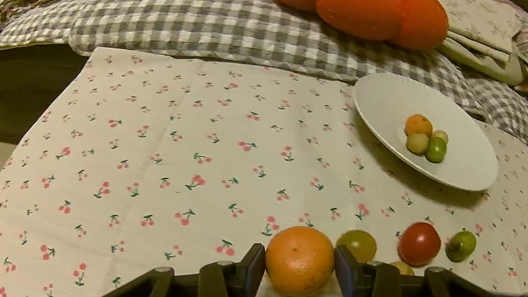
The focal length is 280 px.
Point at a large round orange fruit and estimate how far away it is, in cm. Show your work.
Pixel: (300, 253)
Edges: (299, 226), (299, 296)
Span in pixels = 296 - 226 = 70 px
Real span ≈ 3.7 cm
Depth = focal length × real span / span in pixels = 280 × 3.7 / 70 = 14.8 cm
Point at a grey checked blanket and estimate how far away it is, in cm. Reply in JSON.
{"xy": [218, 12], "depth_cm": 35.2}
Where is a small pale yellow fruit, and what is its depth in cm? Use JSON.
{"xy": [417, 143], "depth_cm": 31.9}
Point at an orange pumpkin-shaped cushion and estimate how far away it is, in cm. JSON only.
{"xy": [364, 4], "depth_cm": 33.2}
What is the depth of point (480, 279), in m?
0.236
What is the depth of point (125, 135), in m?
0.250
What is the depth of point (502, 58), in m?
0.483
